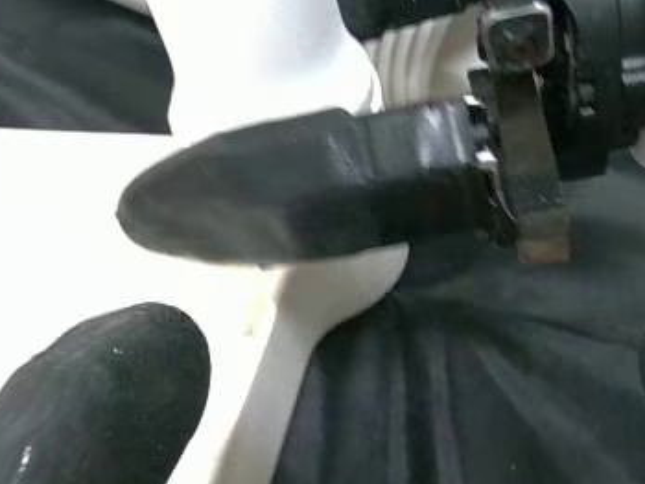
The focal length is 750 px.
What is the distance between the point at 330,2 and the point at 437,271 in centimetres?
11.0

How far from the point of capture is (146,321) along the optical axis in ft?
0.297

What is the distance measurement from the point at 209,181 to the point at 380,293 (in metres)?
0.104

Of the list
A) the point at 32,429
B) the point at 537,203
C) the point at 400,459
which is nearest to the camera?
the point at 32,429

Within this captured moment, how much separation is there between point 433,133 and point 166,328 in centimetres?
6.0

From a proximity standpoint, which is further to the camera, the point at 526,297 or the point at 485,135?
the point at 526,297

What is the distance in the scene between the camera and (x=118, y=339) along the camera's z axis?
0.270ft

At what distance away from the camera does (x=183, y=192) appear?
0.138 metres

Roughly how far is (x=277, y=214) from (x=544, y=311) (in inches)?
4.88

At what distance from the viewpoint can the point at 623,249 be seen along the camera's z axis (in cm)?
23.4

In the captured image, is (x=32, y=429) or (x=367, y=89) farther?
(x=367, y=89)

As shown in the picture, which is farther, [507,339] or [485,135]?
[507,339]

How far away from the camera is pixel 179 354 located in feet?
0.298

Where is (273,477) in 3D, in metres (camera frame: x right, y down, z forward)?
(-0.014, 0.065, 0.204)

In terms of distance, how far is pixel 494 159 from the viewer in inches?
5.01

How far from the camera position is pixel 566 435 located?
200 mm

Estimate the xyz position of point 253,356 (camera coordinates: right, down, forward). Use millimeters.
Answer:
(-17, 28, 180)

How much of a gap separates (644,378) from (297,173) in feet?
0.210

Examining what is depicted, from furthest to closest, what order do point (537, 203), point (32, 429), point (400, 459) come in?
point (400, 459) → point (537, 203) → point (32, 429)

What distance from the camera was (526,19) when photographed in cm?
12.0

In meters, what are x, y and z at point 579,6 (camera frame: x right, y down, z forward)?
(0.042, -0.038, 0.121)

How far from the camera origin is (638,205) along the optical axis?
9.62 inches

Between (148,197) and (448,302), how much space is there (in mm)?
120
